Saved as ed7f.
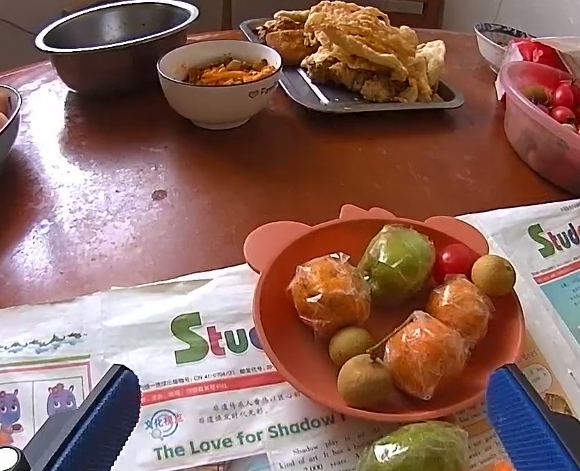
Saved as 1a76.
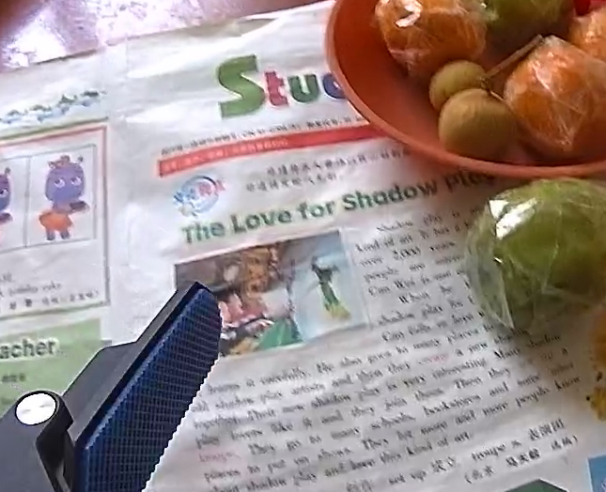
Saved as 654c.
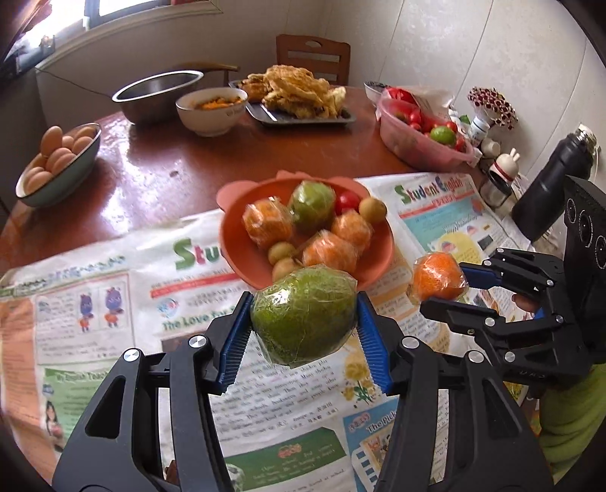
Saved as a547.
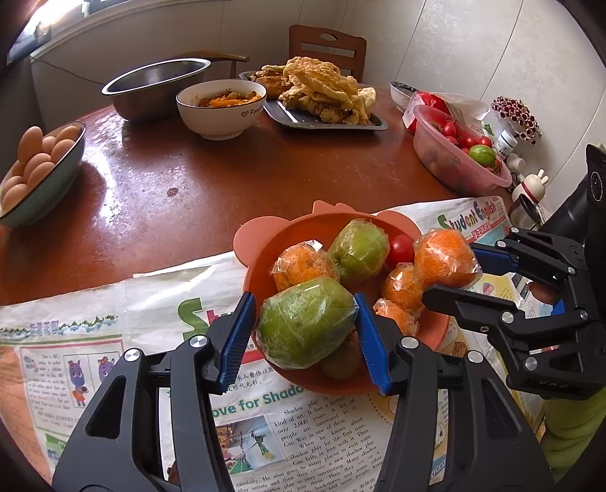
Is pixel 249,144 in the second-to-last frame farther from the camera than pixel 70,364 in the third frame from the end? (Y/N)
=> Y
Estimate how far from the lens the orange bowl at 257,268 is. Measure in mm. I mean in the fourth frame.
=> 144
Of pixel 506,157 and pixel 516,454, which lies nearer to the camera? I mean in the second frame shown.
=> pixel 516,454
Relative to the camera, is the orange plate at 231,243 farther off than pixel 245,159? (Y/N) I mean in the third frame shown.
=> N
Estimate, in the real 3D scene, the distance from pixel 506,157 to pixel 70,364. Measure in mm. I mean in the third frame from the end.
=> 164
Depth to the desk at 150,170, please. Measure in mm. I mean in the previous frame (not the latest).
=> 254
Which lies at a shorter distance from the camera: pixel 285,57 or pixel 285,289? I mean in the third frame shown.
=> pixel 285,289
